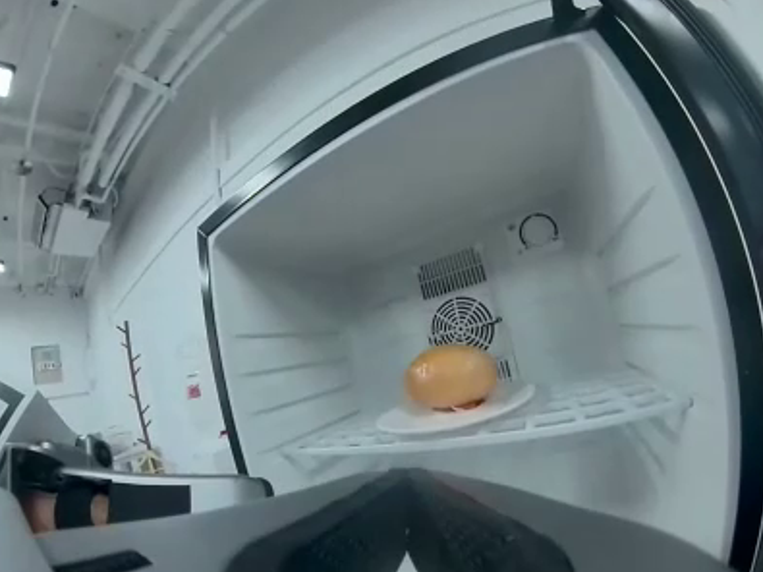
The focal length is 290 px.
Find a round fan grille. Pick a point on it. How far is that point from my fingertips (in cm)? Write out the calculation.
Where the fingertips would meet: pixel (393, 462), depth ≈ 10.7 cm
Round fan grille: pixel (464, 321), depth ≈ 36.7 cm
Forward = object depth - fingertip depth = 36.7 - 10.7 = 26.0 cm
Right of the fingertips ≈ 7.4 cm
Down from the fingertips ≈ -5.6 cm
Straight-line distance = √(forward² + right² + down²) = √(26.0² + 7.4² + (-5.6)²) = 27.6 cm
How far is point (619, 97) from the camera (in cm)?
12.4
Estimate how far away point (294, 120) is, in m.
1.043
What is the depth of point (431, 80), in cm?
16.0
